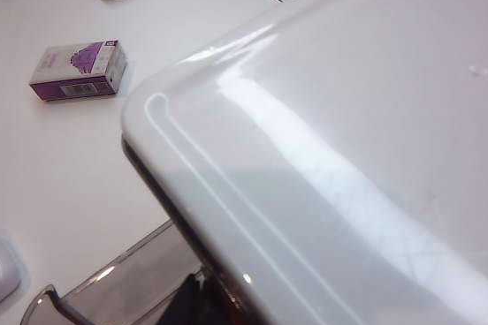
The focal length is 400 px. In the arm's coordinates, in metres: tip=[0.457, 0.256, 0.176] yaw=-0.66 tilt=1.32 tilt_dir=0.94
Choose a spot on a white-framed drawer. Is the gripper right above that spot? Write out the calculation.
White-framed drawer: at (350, 127)
Spot straight below the gripper: (202, 291)
Offset right in the picture ≈ 0.039 m
Offset up in the picture ≈ 0.034 m
Picture right, in the arm's axes = (cos(yaw), sin(yaw)) = (cos(-0.66), sin(-0.66)) = (0.790, -0.613)
Picture up, in the arm's axes = (-sin(yaw), cos(yaw)) = (0.613, 0.790)
Move = offset right · picture right + offset up · picture up = 0.039 · (0.790, -0.613) + 0.034 · (0.613, 0.790) = (0.052, 0.003) m
Goal = tip + move = (0.457, 0.256) + (0.052, 0.003) = (0.509, 0.259) m
Length of the move = √(0.052² + 0.003²) = 0.052 m
Lined up (within 0.02 m)? 0.052 ≥ 0.02, so no
